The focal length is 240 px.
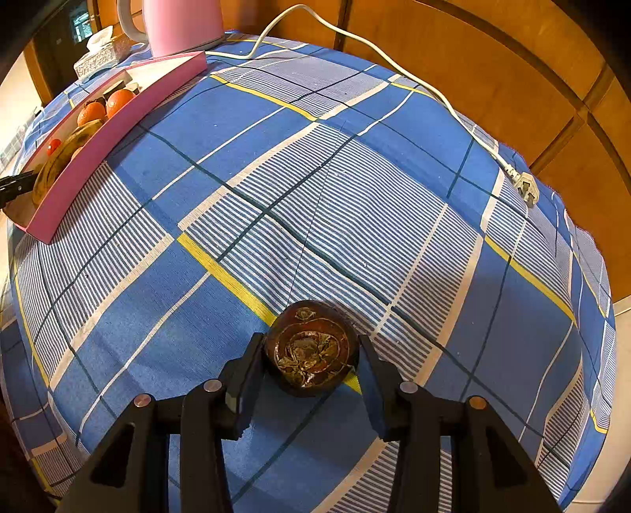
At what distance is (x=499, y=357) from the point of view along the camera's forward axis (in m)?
0.130

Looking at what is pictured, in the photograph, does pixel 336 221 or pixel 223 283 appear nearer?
pixel 223 283

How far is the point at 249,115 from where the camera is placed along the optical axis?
7.29 inches

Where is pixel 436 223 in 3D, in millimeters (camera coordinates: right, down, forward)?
(96, -40, 163)

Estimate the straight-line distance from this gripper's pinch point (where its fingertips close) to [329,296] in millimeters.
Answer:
27

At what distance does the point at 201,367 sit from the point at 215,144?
0.549 feet

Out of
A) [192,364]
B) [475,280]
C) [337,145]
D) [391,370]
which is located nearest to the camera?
[391,370]

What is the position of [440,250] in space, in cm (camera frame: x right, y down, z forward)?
(9.3, -1.8, 15.5)

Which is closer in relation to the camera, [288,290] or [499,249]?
[288,290]

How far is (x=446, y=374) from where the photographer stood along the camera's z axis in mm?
124

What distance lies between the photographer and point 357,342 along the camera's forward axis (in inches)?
4.30

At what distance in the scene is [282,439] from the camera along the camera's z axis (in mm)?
102

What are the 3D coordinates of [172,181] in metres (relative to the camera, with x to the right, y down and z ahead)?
(-0.103, -0.071, 0.151)

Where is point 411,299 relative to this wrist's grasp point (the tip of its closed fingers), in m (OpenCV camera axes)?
(0.061, -0.022, 0.010)

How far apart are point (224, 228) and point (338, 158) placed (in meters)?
0.102

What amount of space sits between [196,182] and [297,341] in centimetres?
13.1

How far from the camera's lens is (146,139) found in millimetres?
165

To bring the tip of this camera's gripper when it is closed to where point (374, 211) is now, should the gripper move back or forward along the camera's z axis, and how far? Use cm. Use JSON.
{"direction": "forward", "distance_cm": 3.0}

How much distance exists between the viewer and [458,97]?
0.241 meters

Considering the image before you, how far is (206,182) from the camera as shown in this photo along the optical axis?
0.154 metres

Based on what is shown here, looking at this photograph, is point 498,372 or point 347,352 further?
point 498,372

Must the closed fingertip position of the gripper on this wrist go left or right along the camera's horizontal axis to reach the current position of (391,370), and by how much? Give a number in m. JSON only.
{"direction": "right", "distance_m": 0.031}

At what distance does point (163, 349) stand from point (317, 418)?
90 mm

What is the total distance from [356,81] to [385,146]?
13.9 centimetres

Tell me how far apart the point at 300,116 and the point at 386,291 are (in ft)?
0.569

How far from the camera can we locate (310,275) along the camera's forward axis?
0.137m

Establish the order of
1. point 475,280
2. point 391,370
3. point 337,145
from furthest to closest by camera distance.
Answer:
point 337,145 → point 475,280 → point 391,370
